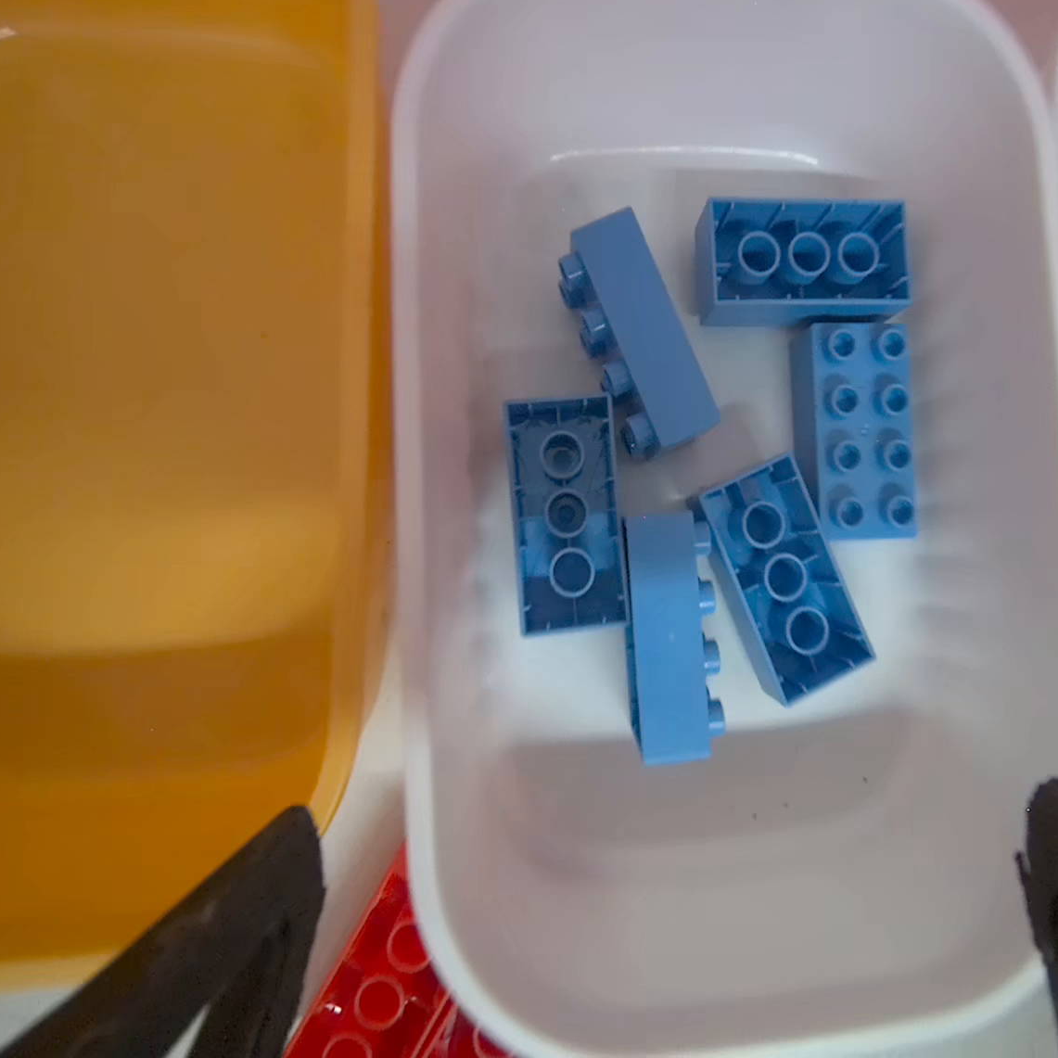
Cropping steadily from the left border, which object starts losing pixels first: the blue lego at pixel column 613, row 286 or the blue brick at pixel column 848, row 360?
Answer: The blue lego
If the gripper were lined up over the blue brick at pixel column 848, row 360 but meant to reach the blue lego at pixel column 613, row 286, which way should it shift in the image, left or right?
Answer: Left
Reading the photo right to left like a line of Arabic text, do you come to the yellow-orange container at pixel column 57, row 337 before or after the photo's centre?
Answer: After
